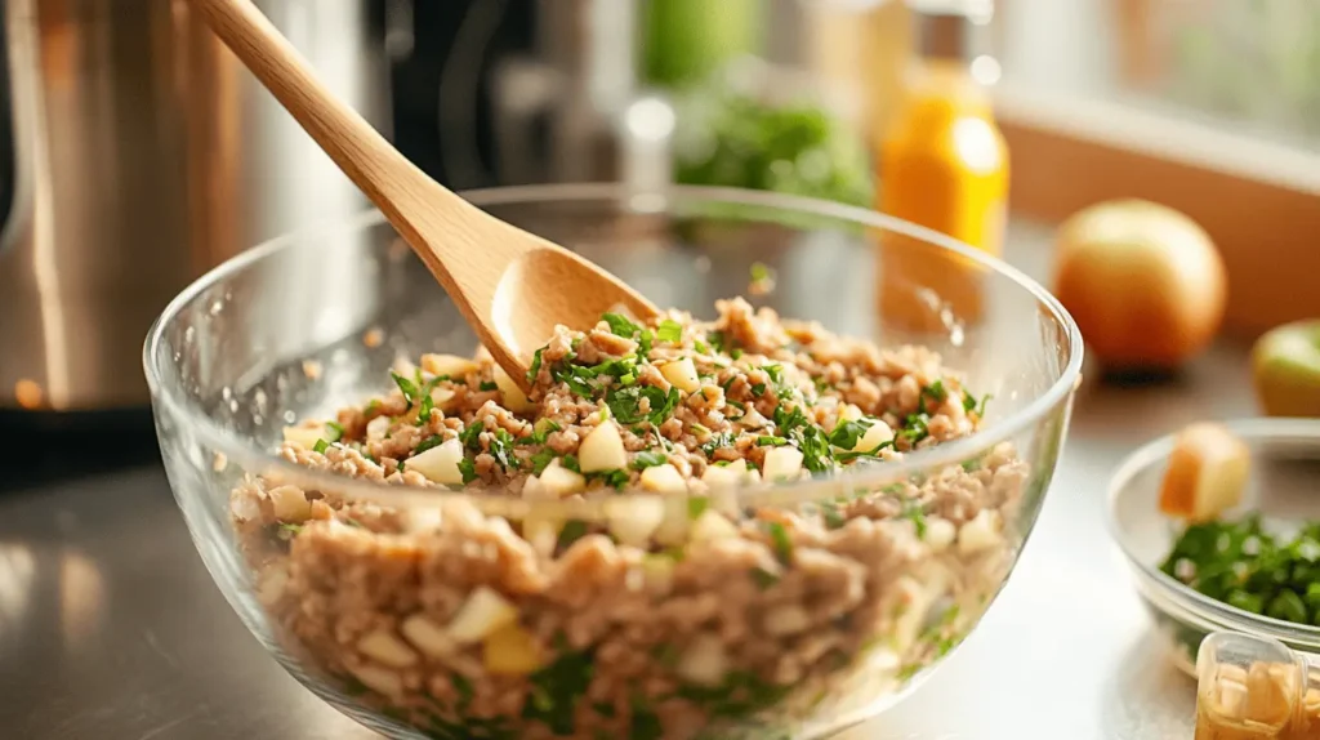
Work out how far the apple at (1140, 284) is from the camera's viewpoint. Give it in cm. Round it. Roughly 95 cm from the viewpoint.
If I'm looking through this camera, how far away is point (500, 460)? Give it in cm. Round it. I'd estimate 65 cm.
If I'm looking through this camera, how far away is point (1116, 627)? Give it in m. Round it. That's 0.76 m.
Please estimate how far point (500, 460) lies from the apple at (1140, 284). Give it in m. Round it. The distance is about 0.40 m.
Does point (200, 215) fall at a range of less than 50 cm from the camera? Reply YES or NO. NO
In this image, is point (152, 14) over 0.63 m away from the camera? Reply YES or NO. YES
